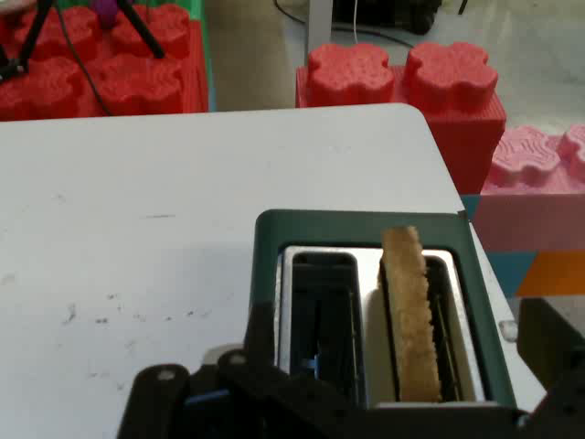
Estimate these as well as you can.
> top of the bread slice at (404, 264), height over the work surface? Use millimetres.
220
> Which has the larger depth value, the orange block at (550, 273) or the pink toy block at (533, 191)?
orange block
